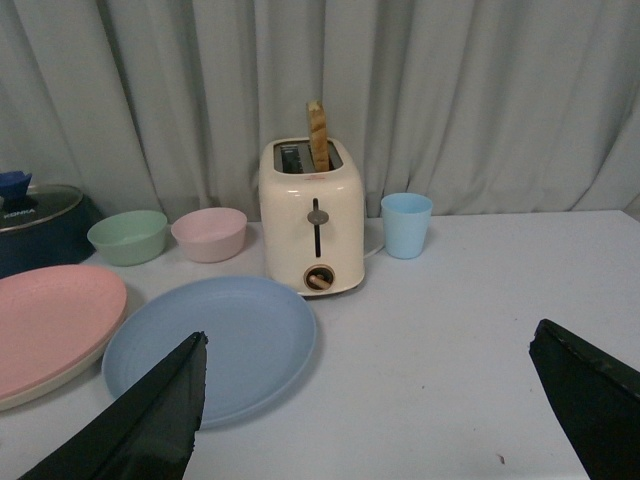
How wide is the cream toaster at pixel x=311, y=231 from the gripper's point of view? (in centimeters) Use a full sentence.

The real-world width of the cream toaster at pixel x=311, y=231 is close to 12.7 cm.

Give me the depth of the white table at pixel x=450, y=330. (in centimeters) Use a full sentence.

The camera is separated from the white table at pixel x=450, y=330 by 48.1 cm.

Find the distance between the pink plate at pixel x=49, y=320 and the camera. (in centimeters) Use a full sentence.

The distance between the lens and the pink plate at pixel x=49, y=320 is 50.2 cm.

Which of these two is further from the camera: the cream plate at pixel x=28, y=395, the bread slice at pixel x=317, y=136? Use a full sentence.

Of the cream plate at pixel x=28, y=395 and the bread slice at pixel x=317, y=136, the one farther from the camera is the bread slice.

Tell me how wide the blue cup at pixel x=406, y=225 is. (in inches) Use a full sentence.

The estimated width of the blue cup at pixel x=406, y=225 is 2.6 in.

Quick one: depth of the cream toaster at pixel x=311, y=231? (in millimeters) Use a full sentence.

The depth of the cream toaster at pixel x=311, y=231 is 477 mm.

